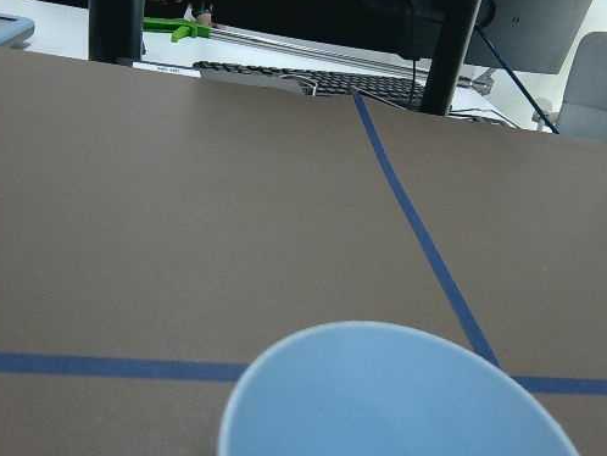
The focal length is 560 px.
At what distance from the camera does the surface at x=307, y=245 appear?
Answer:
The camera's distance to the surface at x=307, y=245 comes out to 0.334 m.
Depth of the surface at x=68, y=428 from the viewer?
Answer:
From where the picture was taken, the surface at x=68, y=428 is about 0.204 m away.
Need depth of the surface at x=416, y=229 from the camera.
Answer:
The surface at x=416, y=229 appears at a camera distance of 0.375 m.
What distance separates the surface at x=240, y=128 from the camera?
Answer:
In camera coordinates, the surface at x=240, y=128 has a depth of 0.474 m.
